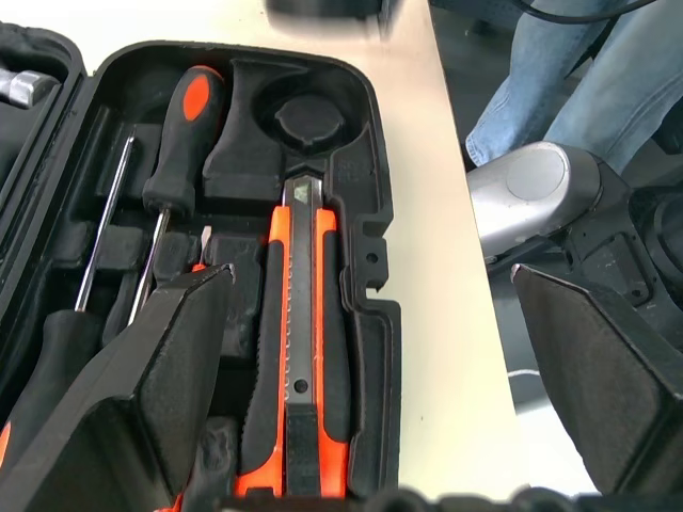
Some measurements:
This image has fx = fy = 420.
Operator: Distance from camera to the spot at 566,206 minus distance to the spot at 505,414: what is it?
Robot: by 20.6 centimeters
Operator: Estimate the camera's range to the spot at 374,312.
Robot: The spot at 374,312 sits about 16.1 centimeters away.
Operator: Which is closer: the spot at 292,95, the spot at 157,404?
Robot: Going with the spot at 157,404.
